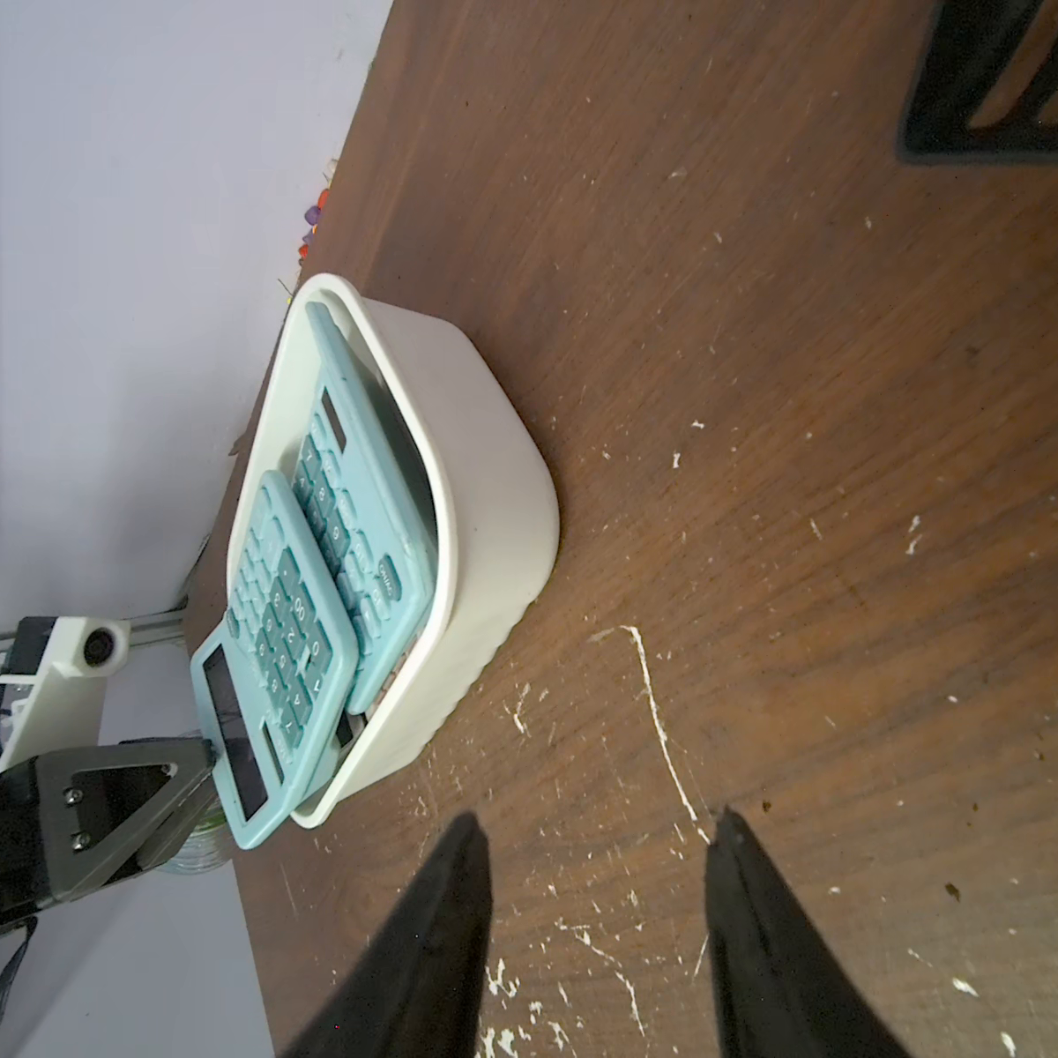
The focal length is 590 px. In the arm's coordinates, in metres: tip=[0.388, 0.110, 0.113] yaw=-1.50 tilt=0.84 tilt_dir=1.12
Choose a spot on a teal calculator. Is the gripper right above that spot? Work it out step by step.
Teal calculator: pixel (278, 659)
Spot straight below the gripper: (851, 680)
Offset right in the picture ≈ -0.243 m
Offset up in the picture ≈ -0.032 m (measured in the arm's xy plane; from this camera angle, the point appears above the landing spot)
Picture right, in the arm's axes = (cos(yaw), sin(yaw)) = (cos(-1.50), sin(-1.50)) = (0.071, -0.997)
Picture up, in the arm's axes = (-sin(yaw), cos(yaw)) = (0.997, 0.071)
Move = offset right × picture right + offset up × picture up = -0.243 × (0.071, -0.997) + (-0.032) × (0.997, 0.071) = (-0.049, 0.240) m
Goal = tip + move = (0.388, 0.110) + (-0.049, 0.240) = (0.339, 0.350) m
Distance to move = √((-0.049)² + 0.240²) = 0.245 m
Lined up (within 0.02 m)? 0.245 ≥ 0.02, so no
